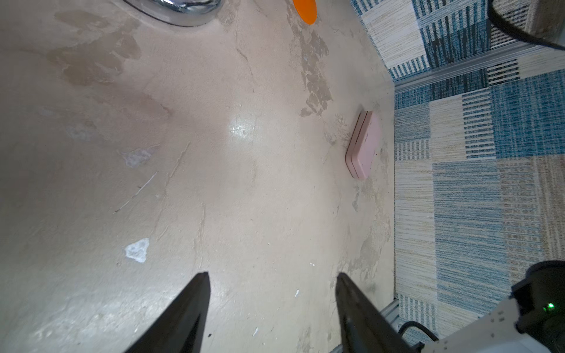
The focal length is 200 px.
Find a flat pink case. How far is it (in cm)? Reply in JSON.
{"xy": [364, 143], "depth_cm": 42.7}
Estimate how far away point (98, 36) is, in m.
0.15
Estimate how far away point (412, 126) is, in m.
0.73
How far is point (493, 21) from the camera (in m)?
0.52
